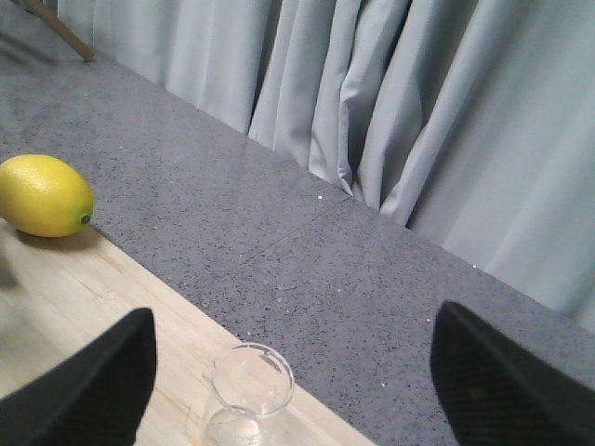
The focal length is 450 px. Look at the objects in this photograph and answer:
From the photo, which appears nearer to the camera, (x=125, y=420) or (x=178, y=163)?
(x=125, y=420)

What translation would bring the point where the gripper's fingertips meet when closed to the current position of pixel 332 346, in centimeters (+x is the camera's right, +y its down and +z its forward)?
(2.7, 8.6, 28.6)

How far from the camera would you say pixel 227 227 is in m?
0.507

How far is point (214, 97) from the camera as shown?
0.736m

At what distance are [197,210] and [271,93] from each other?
0.239 m

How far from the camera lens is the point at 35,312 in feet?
1.084

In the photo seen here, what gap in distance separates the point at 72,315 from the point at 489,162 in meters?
0.475

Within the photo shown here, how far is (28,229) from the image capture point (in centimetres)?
36.8

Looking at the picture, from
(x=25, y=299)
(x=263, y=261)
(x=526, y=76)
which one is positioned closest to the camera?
(x=25, y=299)

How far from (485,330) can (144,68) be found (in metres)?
0.821

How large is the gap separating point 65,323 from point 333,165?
41.0 cm

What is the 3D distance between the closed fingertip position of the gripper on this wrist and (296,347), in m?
0.285

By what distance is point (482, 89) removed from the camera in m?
0.534

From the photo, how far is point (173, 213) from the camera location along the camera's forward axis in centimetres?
50.2

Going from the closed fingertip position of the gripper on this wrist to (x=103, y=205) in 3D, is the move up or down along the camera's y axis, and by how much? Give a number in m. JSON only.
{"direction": "up", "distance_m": 0.039}

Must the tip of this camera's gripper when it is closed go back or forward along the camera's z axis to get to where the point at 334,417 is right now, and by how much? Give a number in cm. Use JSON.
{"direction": "forward", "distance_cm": 20.5}

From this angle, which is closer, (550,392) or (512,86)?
(550,392)

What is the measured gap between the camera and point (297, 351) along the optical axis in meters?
0.387

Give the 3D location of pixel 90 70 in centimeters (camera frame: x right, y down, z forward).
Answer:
(-35.3, -24.0, 77.2)

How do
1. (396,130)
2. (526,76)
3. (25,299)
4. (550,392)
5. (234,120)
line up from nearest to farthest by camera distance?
(550,392)
(25,299)
(526,76)
(396,130)
(234,120)

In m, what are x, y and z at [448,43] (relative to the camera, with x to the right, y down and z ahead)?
(0.169, -0.194, 0.523)

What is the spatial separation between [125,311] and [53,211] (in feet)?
0.323

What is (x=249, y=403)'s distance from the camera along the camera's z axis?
0.289 meters

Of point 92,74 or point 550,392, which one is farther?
point 92,74

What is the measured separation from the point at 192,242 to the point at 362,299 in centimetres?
18.3

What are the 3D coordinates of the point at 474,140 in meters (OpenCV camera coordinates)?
(0.214, -0.089, 0.564)

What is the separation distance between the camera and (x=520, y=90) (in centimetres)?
51.6
